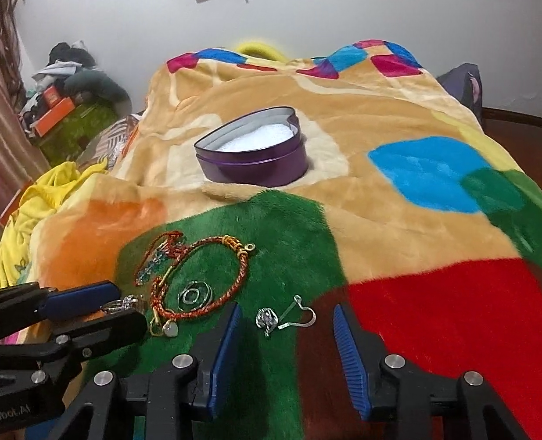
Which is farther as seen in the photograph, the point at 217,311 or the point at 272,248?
the point at 272,248

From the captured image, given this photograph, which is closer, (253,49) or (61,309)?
(61,309)

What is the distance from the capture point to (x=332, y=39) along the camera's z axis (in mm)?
1171

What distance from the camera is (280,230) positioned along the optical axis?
0.520ft

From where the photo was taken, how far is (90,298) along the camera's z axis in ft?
0.457

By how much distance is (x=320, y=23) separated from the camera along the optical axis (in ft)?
3.657

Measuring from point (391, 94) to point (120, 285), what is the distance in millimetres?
567

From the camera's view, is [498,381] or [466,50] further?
[466,50]

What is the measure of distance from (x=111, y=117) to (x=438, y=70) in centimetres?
206.7

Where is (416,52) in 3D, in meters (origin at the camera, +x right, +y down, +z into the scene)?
(0.761, -0.932, 1.107)

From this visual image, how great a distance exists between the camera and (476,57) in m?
0.993

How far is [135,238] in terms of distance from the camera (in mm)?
195

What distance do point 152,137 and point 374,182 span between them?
0.297 m

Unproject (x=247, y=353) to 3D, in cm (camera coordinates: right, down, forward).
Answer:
(-1.1, 6.0, 11.1)

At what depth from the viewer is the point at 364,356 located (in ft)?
0.239

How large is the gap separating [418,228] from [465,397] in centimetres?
10.0

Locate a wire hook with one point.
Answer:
(313, 316)

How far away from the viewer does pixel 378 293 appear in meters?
0.113
